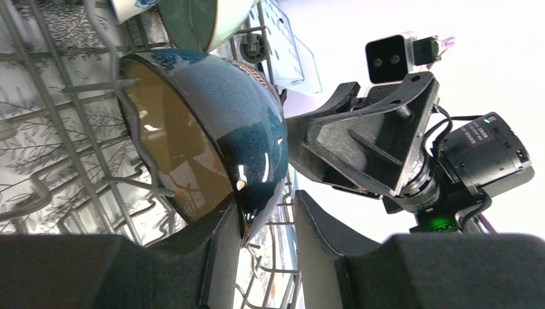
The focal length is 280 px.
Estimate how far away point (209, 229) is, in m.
0.089
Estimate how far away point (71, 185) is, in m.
0.164
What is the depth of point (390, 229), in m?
0.792
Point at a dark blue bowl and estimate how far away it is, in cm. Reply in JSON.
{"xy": [214, 131], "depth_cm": 12.0}
